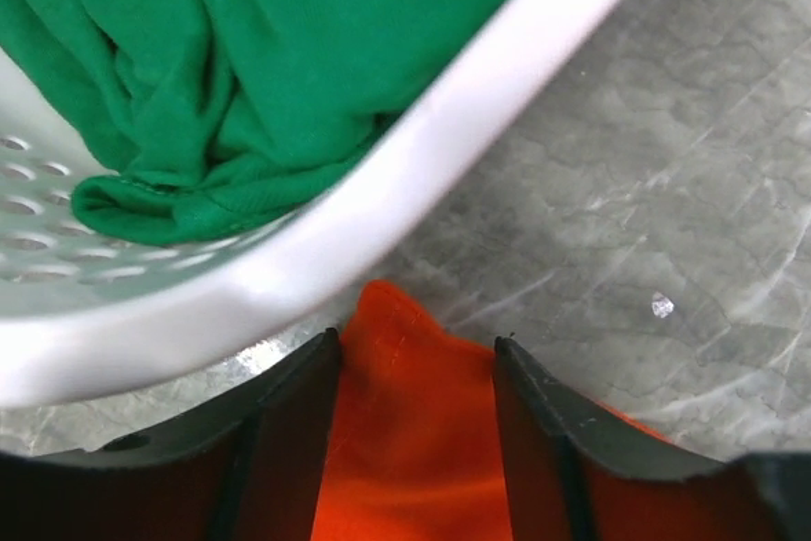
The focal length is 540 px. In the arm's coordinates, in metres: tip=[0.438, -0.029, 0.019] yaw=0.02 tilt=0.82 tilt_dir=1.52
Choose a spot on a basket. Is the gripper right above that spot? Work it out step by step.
Basket: pixel (102, 317)
Where the gripper would land: (414, 345)
Offset right in the image ~ -0.041 m
Offset up in the image ~ 0.019 m
Image right, in the arm's axes = (cos(yaw), sin(yaw)) = (cos(0.02), sin(0.02)) = (1.000, 0.020)
Image up, in the arm's axes = (-sin(yaw), cos(yaw)) = (-0.020, 1.000)
Move = offset right * image right + offset up * image up = -0.041 * (1.000, 0.020) + 0.019 * (-0.020, 1.000) = (-0.041, 0.018) m
New position = tip + move = (0.438, -0.029) + (-0.041, 0.018) = (0.397, -0.011) m
Distance to move = sqrt((-0.041)**2 + 0.018**2) = 0.045 m
Lined up (within 0.02 m)? 0.045 >= 0.02, so no
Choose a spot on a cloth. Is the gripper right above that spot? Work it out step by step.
Cloth: pixel (232, 79)
Where the gripper would land: (414, 345)
Offset right in the image ~ -0.038 m
Offset up in the image ~ 0.060 m
Image right, in the arm's axes = (cos(yaw), sin(yaw)) = (cos(0.02), sin(0.02)) = (1.000, 0.020)
Image up, in the arm's axes = (-sin(yaw), cos(yaw)) = (-0.020, 1.000)
Move = offset right * image right + offset up * image up = -0.038 * (1.000, 0.020) + 0.060 * (-0.020, 1.000) = (-0.039, 0.059) m
New position = tip + move = (0.438, -0.029) + (-0.039, 0.059) = (0.399, 0.030) m
Distance to move = sqrt((-0.039)**2 + 0.059**2) = 0.071 m
Lined up (within 0.02 m)? 0.071 >= 0.02, so no
